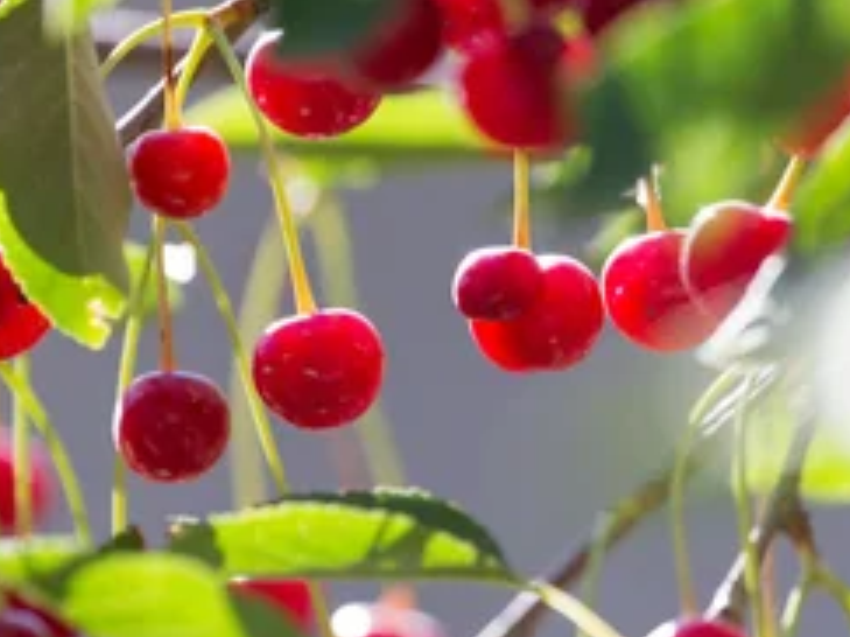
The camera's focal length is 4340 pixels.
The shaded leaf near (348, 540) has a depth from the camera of 523 mm.
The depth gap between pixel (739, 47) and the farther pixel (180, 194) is 184 mm.
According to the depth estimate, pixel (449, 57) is 529 mm from the camera.
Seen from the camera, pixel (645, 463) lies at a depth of 615 mm.
